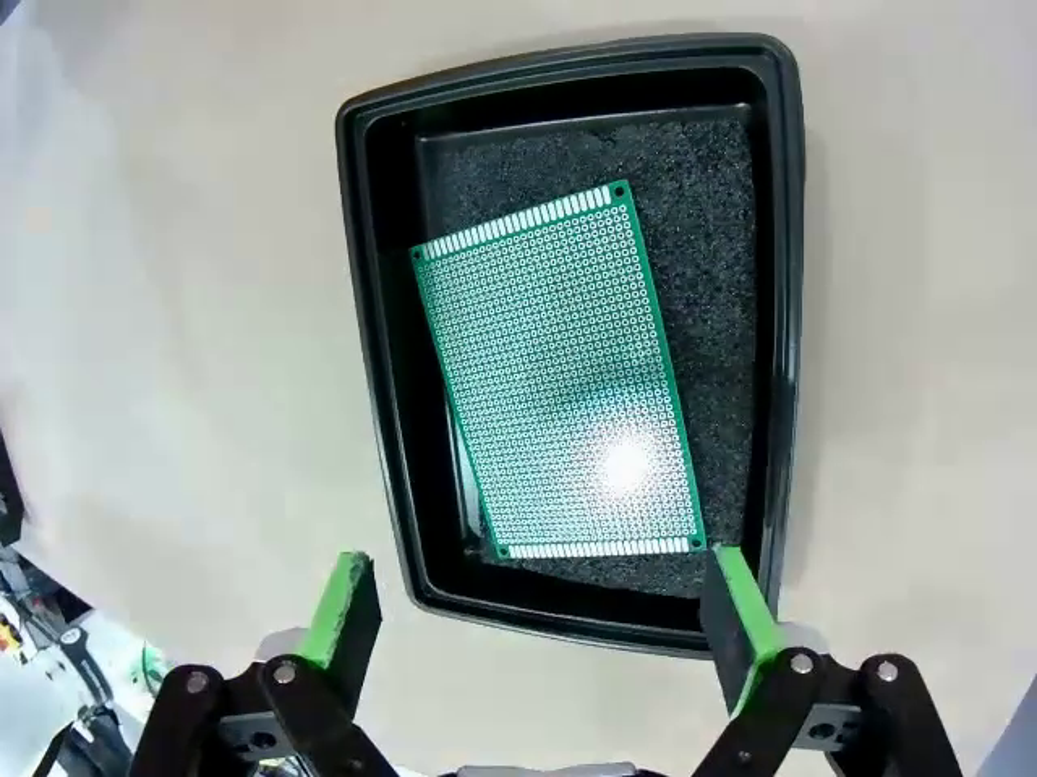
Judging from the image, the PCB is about 121 millimetres long.
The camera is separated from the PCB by 189 millimetres.
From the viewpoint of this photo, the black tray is 187 millimetres away.
